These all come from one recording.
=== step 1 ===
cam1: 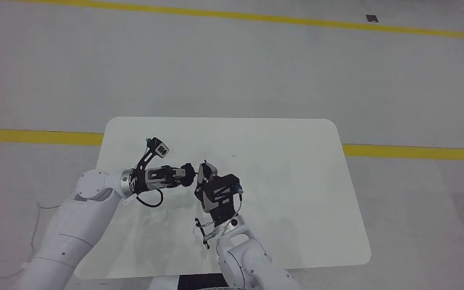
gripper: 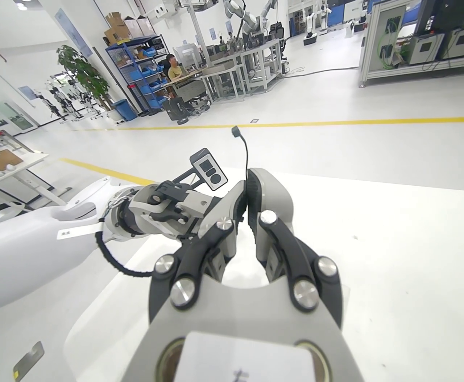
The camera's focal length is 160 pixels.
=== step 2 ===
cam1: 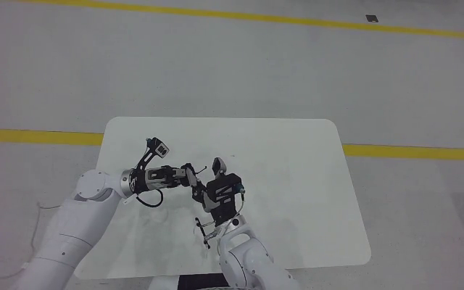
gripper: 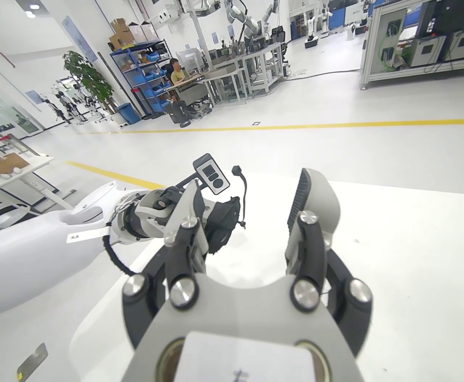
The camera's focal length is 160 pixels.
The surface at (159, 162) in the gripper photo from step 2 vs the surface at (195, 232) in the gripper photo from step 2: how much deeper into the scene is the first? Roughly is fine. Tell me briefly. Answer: Around 245 centimetres, I think.
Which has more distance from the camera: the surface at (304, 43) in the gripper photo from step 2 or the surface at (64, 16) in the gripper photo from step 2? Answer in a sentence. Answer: It would be the surface at (304, 43) in the gripper photo from step 2.
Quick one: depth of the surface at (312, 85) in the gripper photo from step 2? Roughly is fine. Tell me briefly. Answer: Around 329 centimetres.
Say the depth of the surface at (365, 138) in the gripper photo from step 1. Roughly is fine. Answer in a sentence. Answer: It's roughly 168 centimetres from the lens.
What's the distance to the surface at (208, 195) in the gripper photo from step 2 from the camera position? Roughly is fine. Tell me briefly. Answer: 60 centimetres from the camera.
